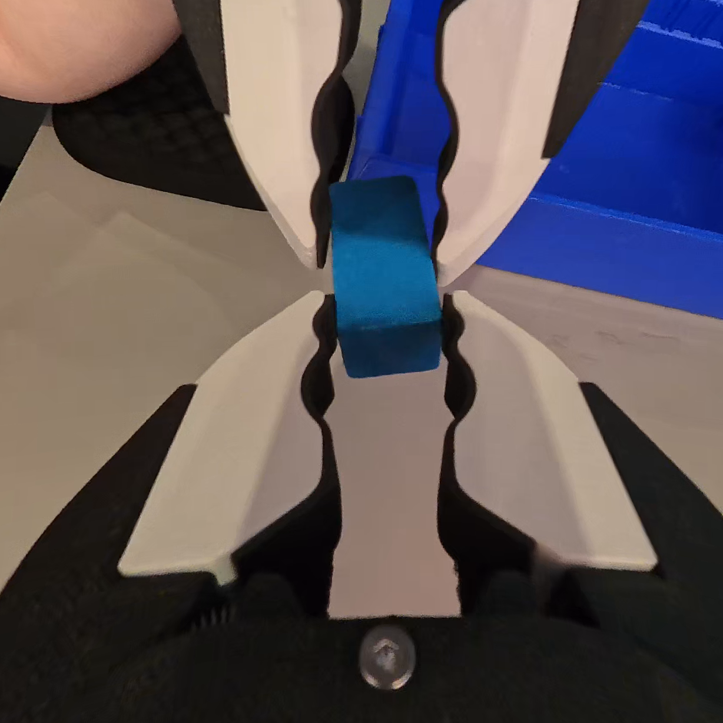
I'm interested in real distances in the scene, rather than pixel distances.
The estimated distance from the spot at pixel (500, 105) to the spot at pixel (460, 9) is 2.2 cm.
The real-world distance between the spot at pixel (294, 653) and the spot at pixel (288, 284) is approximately 26.0 cm.
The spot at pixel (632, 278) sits 27.6 cm from the camera.
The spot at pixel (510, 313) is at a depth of 30.3 cm.
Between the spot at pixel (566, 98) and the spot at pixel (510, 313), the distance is 21.3 cm.
